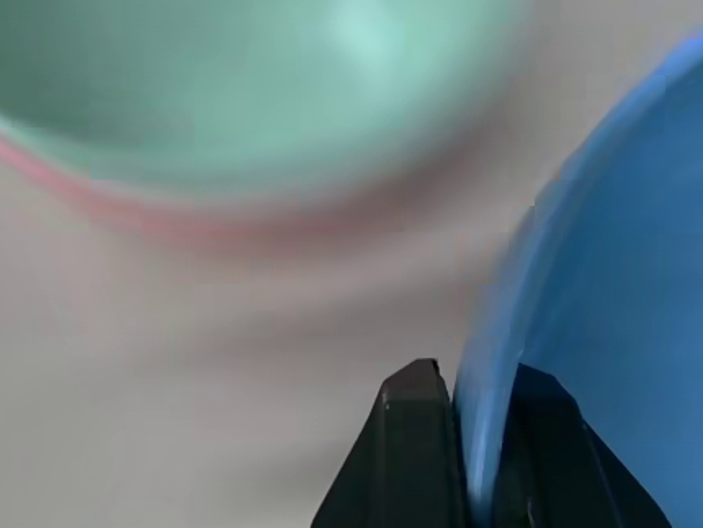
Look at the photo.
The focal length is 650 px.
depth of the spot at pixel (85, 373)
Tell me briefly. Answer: Its depth is about 168 millimeters.
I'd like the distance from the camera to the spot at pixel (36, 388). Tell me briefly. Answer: I'd say 166 millimeters.
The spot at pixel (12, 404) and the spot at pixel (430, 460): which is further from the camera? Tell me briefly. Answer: It's the spot at pixel (12, 404).
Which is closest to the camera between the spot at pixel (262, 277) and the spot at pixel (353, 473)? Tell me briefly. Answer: The spot at pixel (353, 473), I think.
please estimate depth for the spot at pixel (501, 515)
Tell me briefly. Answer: Around 62 millimeters.
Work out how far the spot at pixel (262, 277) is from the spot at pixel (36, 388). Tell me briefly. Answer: My estimate is 63 millimeters.
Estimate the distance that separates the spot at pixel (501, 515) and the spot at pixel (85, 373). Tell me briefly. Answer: My estimate is 135 millimeters.
